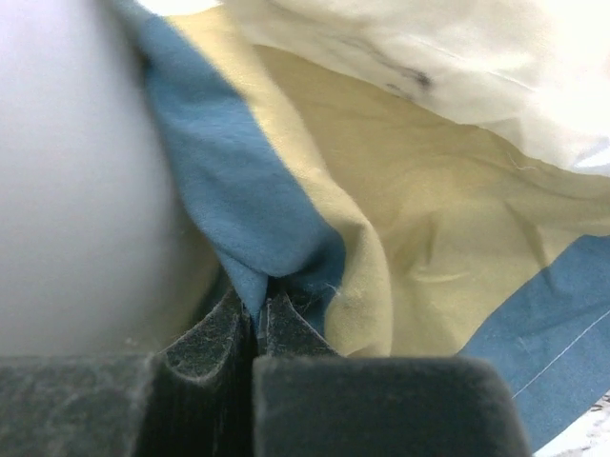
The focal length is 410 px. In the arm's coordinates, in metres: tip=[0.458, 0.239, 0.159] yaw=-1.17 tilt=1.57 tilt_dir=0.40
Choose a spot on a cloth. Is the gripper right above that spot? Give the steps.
Cloth: pixel (455, 248)
Spot straight below the gripper: (262, 283)
Error right in the image ≈ 0.054 m
Error up in the image ≈ 0.035 m
Image right, in the arm's axes = (cos(yaw), sin(yaw)) = (cos(-1.17), sin(-1.17)) = (0.390, -0.921)
Image up, in the arm's axes = (-sin(yaw), cos(yaw)) = (0.921, 0.390)
Move = error right × image right + error up × image up = 0.054 × (0.390, -0.921) + 0.035 × (0.921, 0.390) = (0.053, -0.036) m
Goal = tip + move = (0.458, 0.239) + (0.053, -0.036) = (0.511, 0.203) m
Distance to move = √(0.053² + (-0.036)²) = 0.064 m
Lined up (within 0.02 m)? 0.064 ≥ 0.02, so no
